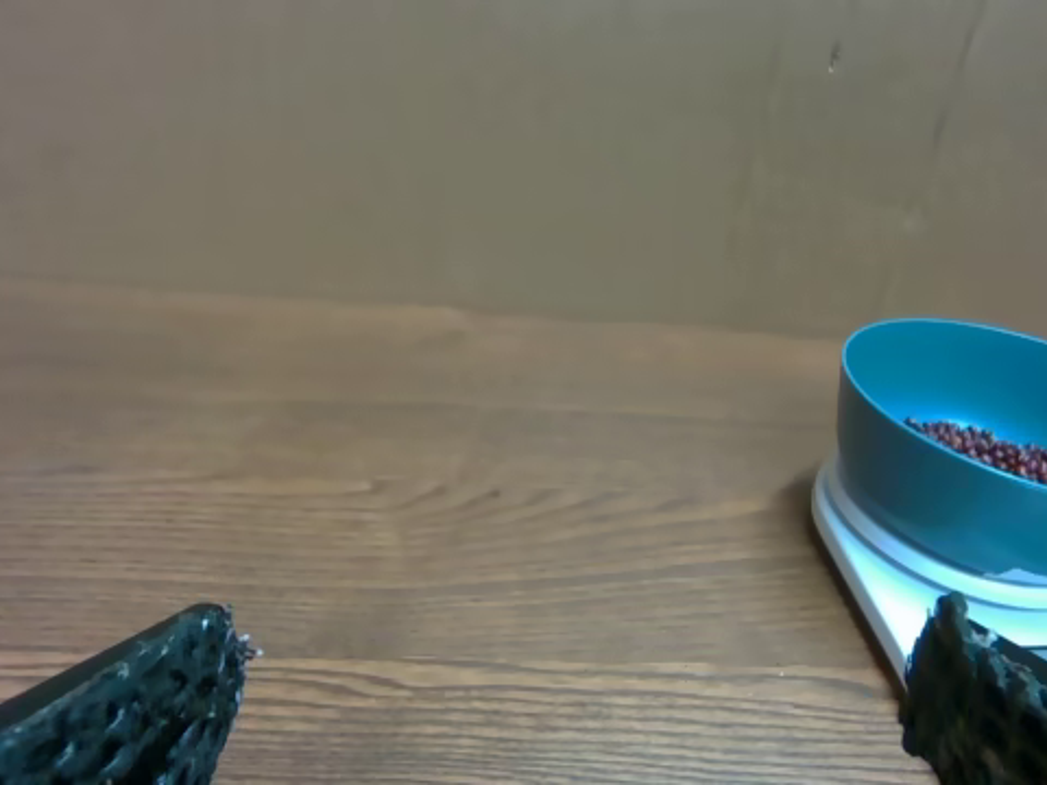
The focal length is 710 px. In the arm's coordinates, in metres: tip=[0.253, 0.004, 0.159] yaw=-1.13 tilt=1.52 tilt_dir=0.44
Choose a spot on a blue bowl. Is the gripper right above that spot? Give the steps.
Blue bowl: pixel (930, 369)
Spot straight below the gripper: below the image
Error right in the image ≈ 0.211 m
Error up in the image ≈ 0.303 m
Image right, in the arm's axes = (cos(yaw), sin(yaw)) = (cos(-1.13), sin(-1.13)) = (0.427, -0.904)
Image up, in the arm's axes = (-sin(yaw), cos(yaw)) = (0.904, 0.427)
Move = error right × image right + error up × image up = 0.211 × (0.427, -0.904) + 0.303 × (0.904, 0.427) = (0.364, -0.061) m
Target = tip + move = (0.253, 0.004) + (0.364, -0.061) = (0.617, -0.057) m
Length of the move = √(0.364² + (-0.061)²) = 0.369 m
Lined up (within 0.02 m)? 0.369 ≥ 0.02, so no
